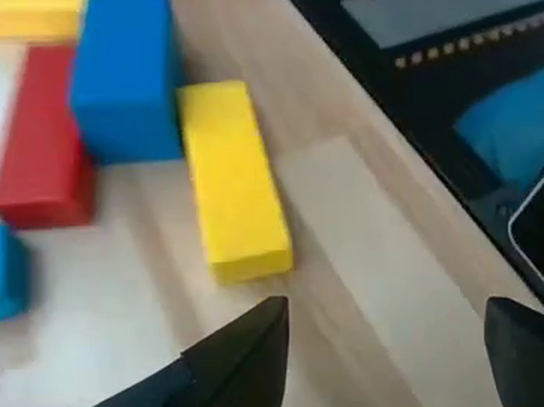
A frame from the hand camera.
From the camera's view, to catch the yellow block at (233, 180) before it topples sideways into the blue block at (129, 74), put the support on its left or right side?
left
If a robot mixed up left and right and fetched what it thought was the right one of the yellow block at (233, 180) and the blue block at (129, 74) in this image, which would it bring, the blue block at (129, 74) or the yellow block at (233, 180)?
the blue block
